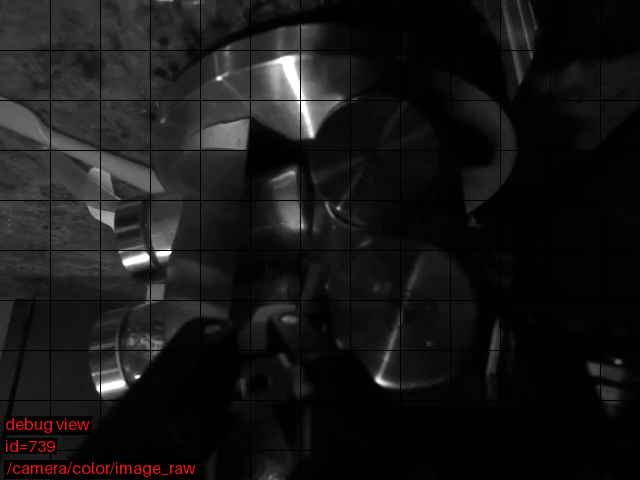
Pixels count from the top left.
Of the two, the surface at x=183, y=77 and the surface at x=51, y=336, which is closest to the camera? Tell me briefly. the surface at x=183, y=77
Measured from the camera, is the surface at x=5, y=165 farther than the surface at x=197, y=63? yes
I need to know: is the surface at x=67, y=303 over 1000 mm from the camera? no
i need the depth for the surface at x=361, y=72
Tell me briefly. 190 mm from the camera.
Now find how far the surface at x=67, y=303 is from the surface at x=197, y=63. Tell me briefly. It comes to 476 mm.
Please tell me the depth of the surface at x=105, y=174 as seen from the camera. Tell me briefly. Estimated at 310 mm.
